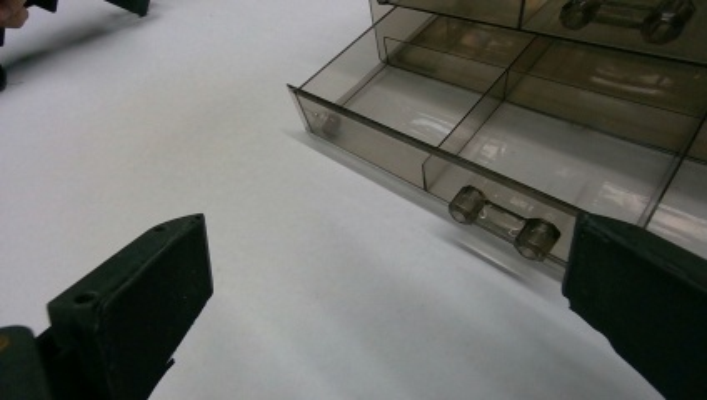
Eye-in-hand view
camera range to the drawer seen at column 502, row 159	157 mm
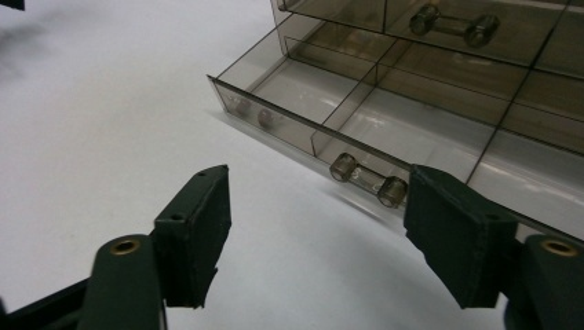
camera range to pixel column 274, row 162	169 mm
